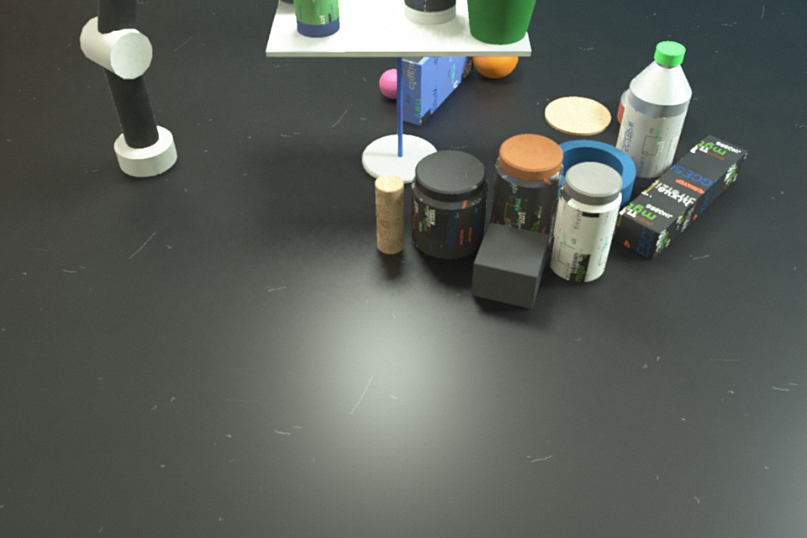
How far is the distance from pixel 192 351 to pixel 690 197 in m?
0.56

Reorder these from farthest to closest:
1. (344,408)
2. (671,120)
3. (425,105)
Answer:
(425,105), (671,120), (344,408)

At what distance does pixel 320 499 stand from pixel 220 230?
1.214 ft

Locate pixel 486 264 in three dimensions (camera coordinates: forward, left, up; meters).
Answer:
(0.794, -0.084, 0.005)

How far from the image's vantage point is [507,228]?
0.83 metres

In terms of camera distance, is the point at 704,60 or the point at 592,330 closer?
the point at 592,330

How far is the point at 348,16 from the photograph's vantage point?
0.87 metres

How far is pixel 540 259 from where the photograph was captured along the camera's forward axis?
2.622 feet

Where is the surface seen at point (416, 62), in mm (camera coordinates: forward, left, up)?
(994, -17, 262)

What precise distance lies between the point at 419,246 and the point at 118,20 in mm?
410

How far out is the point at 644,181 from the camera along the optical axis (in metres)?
0.95

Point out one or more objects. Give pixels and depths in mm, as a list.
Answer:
- jar [449,204]: 811 mm

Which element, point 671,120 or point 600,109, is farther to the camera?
point 600,109

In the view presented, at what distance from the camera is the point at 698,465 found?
68.1cm

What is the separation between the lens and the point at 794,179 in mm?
968

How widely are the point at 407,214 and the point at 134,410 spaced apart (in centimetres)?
37.6

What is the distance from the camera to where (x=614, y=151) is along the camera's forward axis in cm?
93.0

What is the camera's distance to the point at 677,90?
875 millimetres
